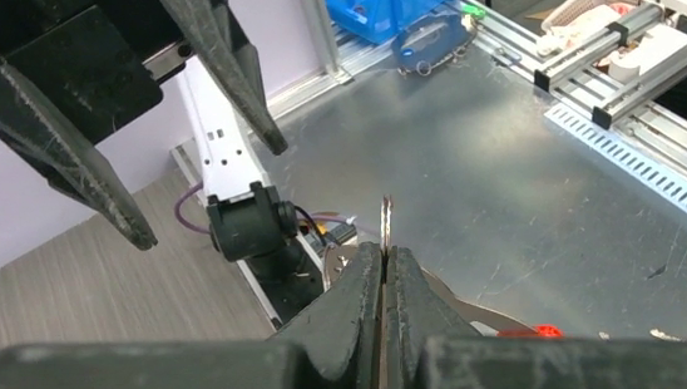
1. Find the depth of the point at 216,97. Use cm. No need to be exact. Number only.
57
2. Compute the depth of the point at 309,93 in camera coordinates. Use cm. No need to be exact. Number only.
89
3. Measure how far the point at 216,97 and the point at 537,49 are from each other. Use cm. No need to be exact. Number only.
53
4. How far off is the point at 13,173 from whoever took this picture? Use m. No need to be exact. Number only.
0.76
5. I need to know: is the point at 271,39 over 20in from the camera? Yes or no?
yes
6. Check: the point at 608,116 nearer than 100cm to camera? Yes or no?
yes
